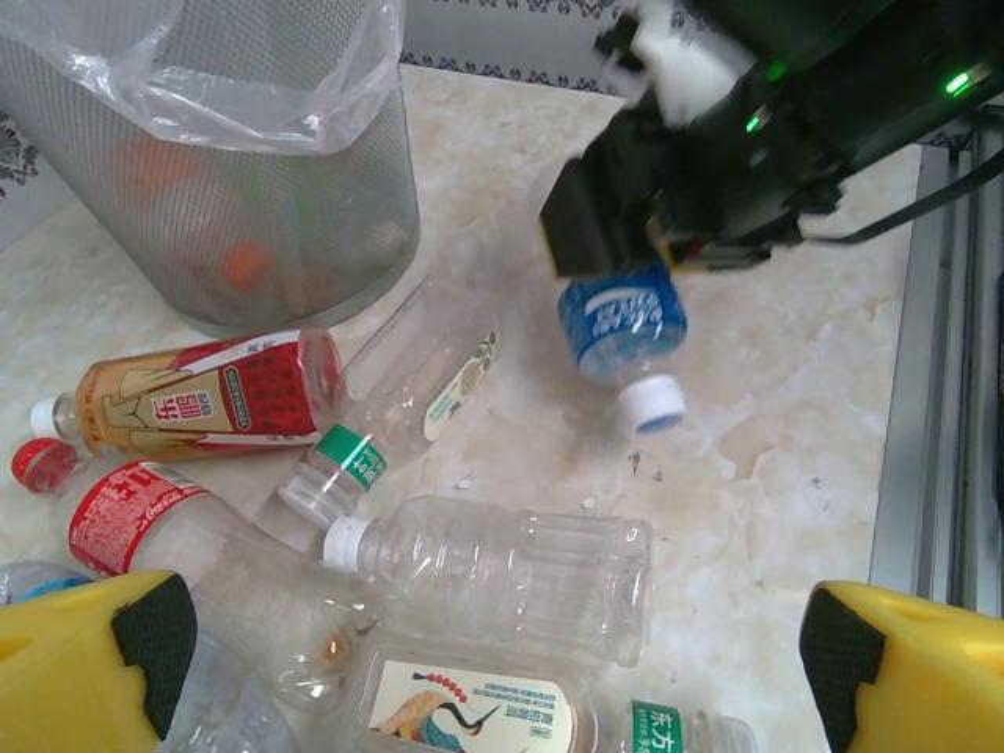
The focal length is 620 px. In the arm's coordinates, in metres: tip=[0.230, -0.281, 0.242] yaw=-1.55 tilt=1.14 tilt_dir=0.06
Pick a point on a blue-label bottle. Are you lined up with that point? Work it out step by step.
Blue-label bottle: at (623, 322)
Going straight down, the gripper lands: below the picture
Gap right in the picture ≈ 0.052 m
Gap up in the picture ≈ 0.178 m
Picture right, in the arm's axes = (cos(yaw), sin(yaw)) = (cos(-1.55), sin(-1.55)) = (0.021, -1.000)
Picture up, in the arm's axes = (-sin(yaw), cos(yaw)) = (1.000, 0.021)
Move = gap right × picture right + gap up × picture up = 0.052 × (0.021, -1.000) + 0.178 × (1.000, 0.021) = (0.179, -0.048) m
Goal = tip + move = (0.230, -0.281) + (0.179, -0.048) = (0.409, -0.329) m
Length of the move = √(0.179² + (-0.048)²) = 0.185 m
Lined up (within 0.02 m)? 0.185 ≥ 0.02, so no
